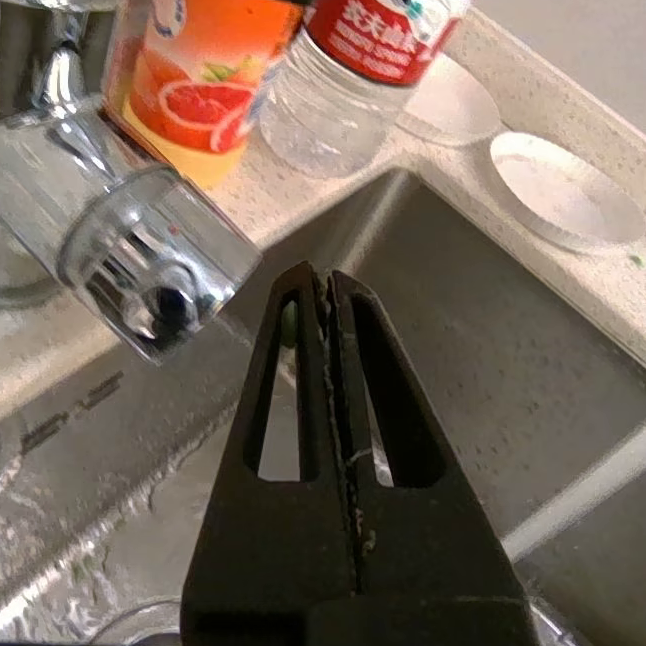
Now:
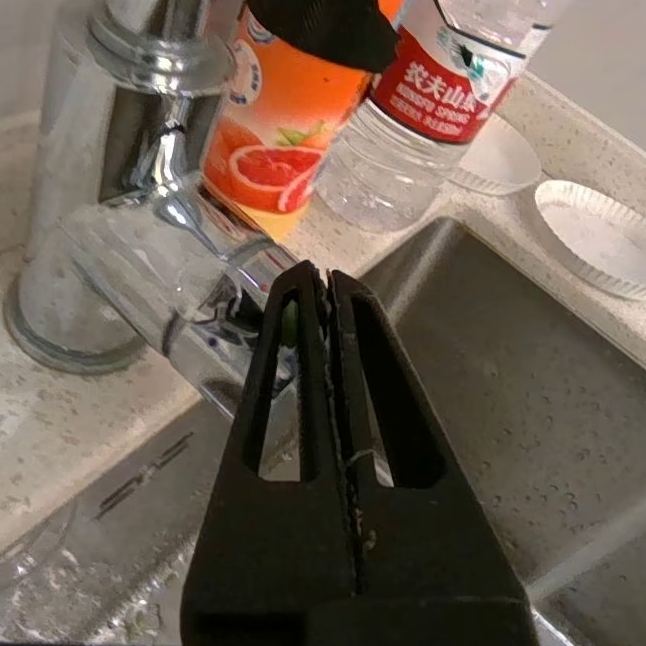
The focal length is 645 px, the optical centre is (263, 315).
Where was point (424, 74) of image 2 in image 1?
[362, 11]
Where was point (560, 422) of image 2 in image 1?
[510, 376]
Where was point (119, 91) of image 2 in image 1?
[3, 6]
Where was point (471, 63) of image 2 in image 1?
[409, 0]
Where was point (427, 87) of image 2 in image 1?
[366, 25]
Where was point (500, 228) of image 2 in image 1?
[454, 180]
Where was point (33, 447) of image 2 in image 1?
out of view
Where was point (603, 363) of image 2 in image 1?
[552, 317]
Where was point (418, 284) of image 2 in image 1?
[373, 236]
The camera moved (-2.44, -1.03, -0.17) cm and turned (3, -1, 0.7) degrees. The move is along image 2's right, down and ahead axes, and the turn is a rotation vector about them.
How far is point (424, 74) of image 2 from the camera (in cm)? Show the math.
In image 1: (362, 11)
Lens distortion: small
Without the rotation = (362, 11) rotated by (-3, 1, -0.7) degrees = (368, 49)
Parallax in x = 368 − 424 = -56 px
Pixels from centre = 368 − 263 = 105 px
Depth = (focal length × move right − pixels from centre × move ahead) ÷ parallax = (645 × (-2.44) − 105 × (-0.17)) ÷ (-56) = (-1573.8 − (-17.85)) ÷ (-56) = -1555.95 ÷ (-56) = 27.8 cm
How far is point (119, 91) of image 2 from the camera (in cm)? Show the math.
In image 1: (3, 6)
Lens distortion: small
Without the rotation = (3, 6) rotated by (-3, 1, -0.7) degrees = (18, 51)
Parallax in x = 18 − 119 = -101 px
Pixels from centre = 18 − 263 = -245 px
Depth = (focal length × move right − pixels from centre × move ahead) ÷ parallax = (645 × (-2.44) − (-245) × (-0.17)) ÷ (-101) = (-1573.8 − 41.65) ÷ (-101) = -1615.45 ÷ (-101) = 16.0 cm
